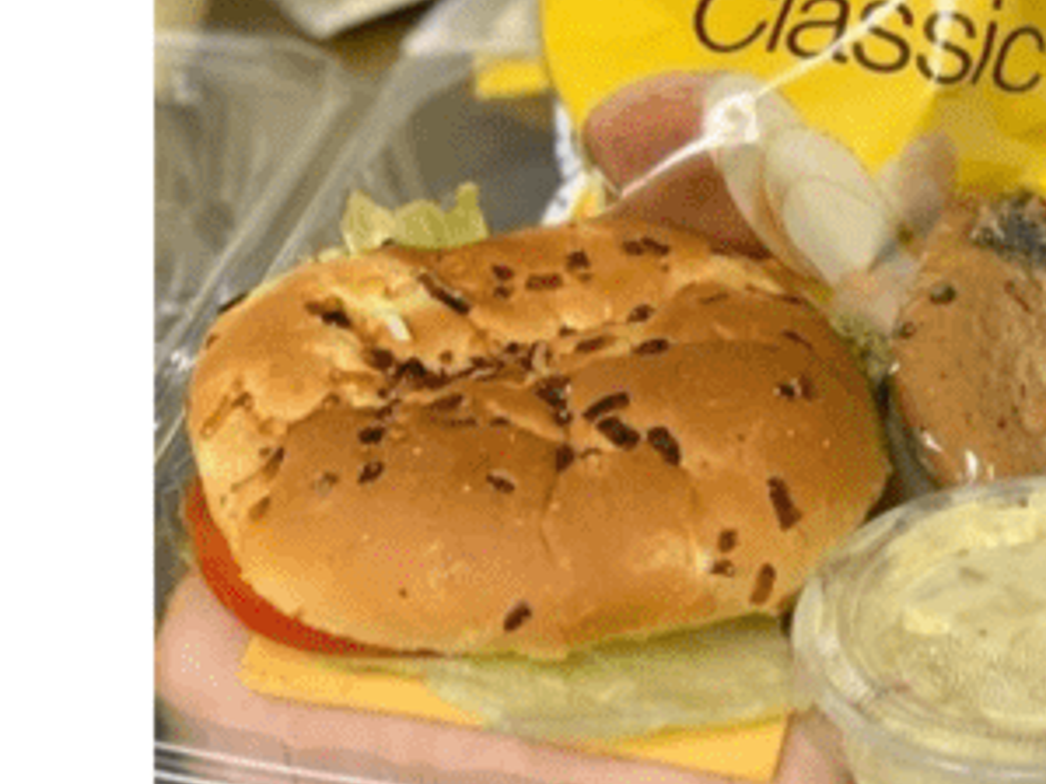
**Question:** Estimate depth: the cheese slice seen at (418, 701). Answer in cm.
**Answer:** 74.1

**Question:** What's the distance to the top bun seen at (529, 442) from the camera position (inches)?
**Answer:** 29.8

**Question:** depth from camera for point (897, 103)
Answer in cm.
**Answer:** 83.9

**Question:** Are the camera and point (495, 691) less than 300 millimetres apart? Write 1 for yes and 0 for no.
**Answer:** 0

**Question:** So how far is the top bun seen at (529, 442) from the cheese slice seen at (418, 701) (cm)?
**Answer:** 4.9

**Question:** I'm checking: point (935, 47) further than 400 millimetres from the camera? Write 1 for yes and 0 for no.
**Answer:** 1

